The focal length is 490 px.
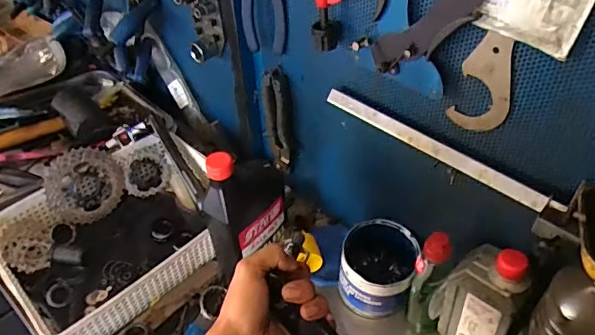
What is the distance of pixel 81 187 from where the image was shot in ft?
2.59

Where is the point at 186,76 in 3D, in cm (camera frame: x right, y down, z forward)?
(-20.1, -16.3, 88.2)

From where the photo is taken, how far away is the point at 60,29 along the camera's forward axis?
951mm

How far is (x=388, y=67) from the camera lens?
52.1 centimetres

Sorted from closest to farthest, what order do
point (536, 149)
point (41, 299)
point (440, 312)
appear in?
point (536, 149)
point (440, 312)
point (41, 299)

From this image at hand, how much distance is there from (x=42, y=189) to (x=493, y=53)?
2.177ft

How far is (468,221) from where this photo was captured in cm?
59.1

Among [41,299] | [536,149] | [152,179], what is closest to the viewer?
[536,149]

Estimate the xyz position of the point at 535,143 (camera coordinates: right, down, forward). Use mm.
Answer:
(232, -24, 477)

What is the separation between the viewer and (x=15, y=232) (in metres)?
0.73

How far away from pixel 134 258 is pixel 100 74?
1.554 ft

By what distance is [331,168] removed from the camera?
0.74 meters

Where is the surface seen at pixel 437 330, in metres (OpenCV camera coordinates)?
(0.185, 0.214, 0.643)

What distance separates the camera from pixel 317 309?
46.4cm

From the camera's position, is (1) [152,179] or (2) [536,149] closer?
(2) [536,149]

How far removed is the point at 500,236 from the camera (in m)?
0.56

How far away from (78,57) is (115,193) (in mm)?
355

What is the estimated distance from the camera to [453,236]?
60.8 centimetres

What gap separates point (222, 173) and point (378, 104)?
20.2 cm

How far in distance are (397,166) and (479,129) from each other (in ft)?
0.49

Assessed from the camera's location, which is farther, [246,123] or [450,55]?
[246,123]

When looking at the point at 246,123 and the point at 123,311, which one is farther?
the point at 246,123

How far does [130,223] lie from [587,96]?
0.66 meters
